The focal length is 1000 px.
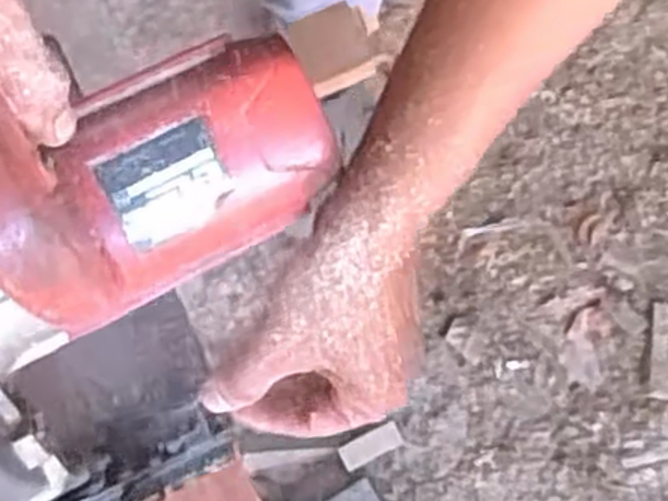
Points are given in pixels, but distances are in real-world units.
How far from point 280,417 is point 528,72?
21.5 cm

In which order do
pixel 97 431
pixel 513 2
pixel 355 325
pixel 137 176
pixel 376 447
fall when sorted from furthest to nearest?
pixel 376 447 > pixel 97 431 > pixel 355 325 > pixel 137 176 > pixel 513 2

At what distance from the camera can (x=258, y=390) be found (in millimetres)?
478

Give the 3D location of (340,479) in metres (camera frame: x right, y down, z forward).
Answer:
(0.008, 0.267, 1.180)

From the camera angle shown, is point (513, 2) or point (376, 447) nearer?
point (513, 2)

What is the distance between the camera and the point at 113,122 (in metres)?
0.412

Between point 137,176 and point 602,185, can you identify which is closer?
point 137,176

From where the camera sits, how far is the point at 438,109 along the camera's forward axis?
1.309ft

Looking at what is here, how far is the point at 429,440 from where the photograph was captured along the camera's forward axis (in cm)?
120.1

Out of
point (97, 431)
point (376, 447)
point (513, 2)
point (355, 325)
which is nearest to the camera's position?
point (513, 2)

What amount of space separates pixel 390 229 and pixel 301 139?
0.054 m

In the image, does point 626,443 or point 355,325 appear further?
point 626,443

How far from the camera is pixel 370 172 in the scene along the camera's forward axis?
42.3cm

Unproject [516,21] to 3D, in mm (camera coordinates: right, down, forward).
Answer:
(69, -87, 374)

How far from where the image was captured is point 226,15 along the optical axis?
4.510 feet

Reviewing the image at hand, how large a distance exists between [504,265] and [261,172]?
854mm

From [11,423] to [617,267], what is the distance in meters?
0.938

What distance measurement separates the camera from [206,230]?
424 mm

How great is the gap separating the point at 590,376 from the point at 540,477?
135mm

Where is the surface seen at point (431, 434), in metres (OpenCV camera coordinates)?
(0.115, 0.218, 1.202)

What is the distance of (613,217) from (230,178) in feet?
3.024

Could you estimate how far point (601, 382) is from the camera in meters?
1.225

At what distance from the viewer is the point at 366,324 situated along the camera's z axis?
45.1 cm
